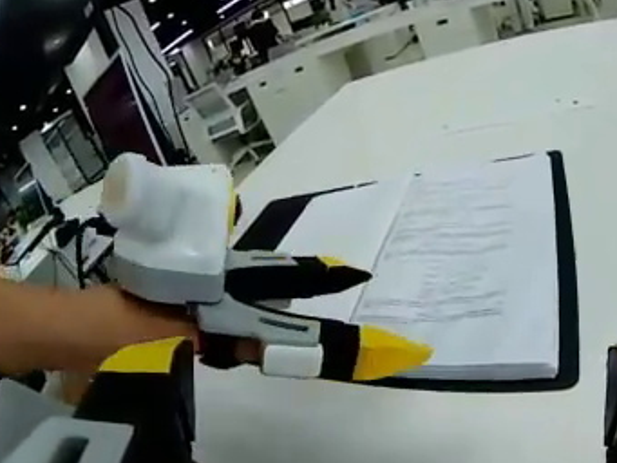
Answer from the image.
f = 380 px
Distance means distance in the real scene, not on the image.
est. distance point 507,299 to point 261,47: 5191 mm.
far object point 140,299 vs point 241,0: Point 241,0.
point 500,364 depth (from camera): 229 mm.
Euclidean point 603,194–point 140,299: 410 mm.
